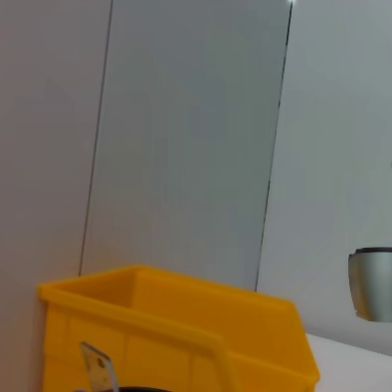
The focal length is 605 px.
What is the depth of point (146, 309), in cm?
63.1
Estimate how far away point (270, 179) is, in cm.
94.3
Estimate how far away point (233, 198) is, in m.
0.84
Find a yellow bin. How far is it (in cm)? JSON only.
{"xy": [181, 333], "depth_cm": 46.4}
